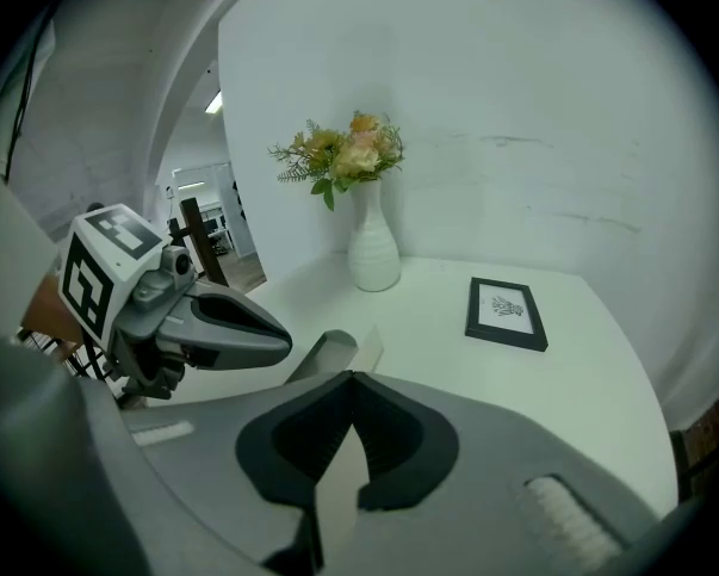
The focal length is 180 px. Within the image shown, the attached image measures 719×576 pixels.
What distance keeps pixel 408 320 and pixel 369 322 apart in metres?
0.061

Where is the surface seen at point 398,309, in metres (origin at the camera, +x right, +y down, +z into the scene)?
(0.066, 0.036, 0.297)

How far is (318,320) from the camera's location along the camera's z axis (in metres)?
0.302

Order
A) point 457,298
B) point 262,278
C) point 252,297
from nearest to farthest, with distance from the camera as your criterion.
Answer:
point 457,298 → point 252,297 → point 262,278

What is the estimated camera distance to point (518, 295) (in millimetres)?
257

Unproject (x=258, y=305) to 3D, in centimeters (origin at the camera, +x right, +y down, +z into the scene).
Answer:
(-10.3, 1.9, 16.8)

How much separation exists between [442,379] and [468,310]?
0.440ft

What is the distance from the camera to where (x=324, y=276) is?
0.450 meters

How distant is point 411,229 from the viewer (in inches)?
17.60

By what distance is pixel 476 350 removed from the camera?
0.660ft

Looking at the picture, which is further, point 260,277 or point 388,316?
point 260,277

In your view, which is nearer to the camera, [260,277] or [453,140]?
[453,140]

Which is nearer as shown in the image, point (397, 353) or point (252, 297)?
point (397, 353)

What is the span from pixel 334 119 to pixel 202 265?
1.949 meters

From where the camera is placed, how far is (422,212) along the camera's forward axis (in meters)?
0.415

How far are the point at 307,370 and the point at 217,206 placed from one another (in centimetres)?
504.4

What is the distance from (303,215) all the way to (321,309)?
409 mm

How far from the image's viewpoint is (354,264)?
1.088 feet

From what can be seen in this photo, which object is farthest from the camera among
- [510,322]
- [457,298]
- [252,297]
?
[252,297]

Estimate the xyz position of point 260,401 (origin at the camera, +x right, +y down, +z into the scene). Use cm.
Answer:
(-4.0, 4.6, 6.1)

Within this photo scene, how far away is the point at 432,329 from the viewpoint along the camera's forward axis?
24.5 centimetres

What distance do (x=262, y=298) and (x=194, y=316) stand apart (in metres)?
0.309

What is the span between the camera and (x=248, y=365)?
0.124 m
